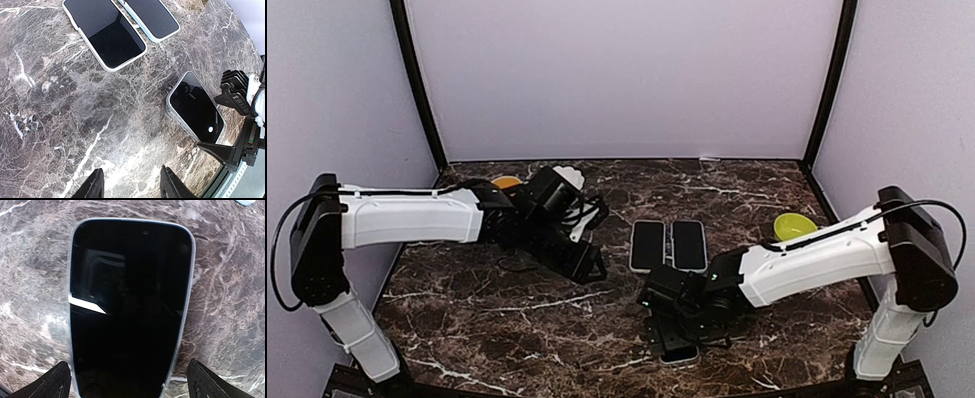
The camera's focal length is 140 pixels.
(1) How far back from the lens is the phone case at <188, 282>?
Solution: 9.3 centimetres
(2) Estimate how far from the lens the surface at <225, 236> is.
Solution: 8.8 centimetres
(3) Depth of the black phone at <128, 307> from the viewer?
Solution: 9.6 centimetres
(4) the depth at the surface at <231, 208>?
Solution: 8.3 centimetres
(5) Quick one: depth of the surface at <222, 338>?
Solution: 9.8 centimetres
